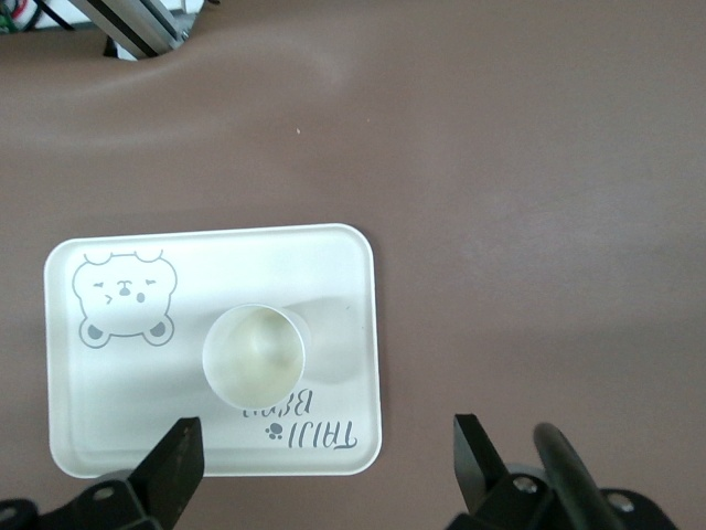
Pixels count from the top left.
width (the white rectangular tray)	12.3in
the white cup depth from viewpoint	15.3in
